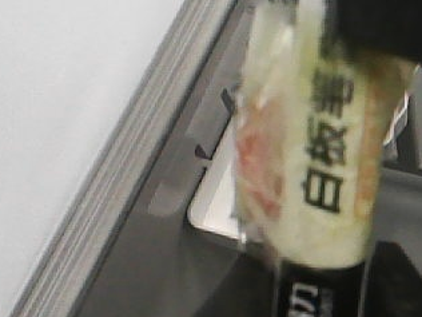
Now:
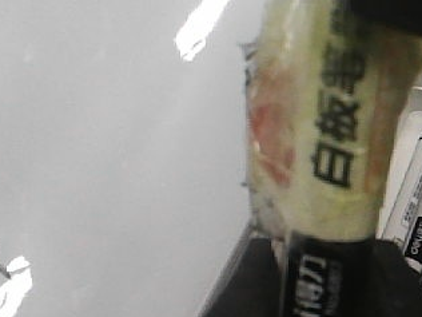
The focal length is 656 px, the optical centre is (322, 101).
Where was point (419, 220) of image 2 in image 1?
hidden
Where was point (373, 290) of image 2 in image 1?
on the gripper
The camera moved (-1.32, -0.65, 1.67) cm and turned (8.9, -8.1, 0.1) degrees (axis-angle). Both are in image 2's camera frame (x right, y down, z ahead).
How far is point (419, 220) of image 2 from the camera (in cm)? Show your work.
In image 1: hidden, so can't triangulate
Estimated depth ≈ 39.8 cm
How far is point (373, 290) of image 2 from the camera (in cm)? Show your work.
In image 1: it moves with the camera, so can't triangulate
Estimated depth ≈ 9.6 cm
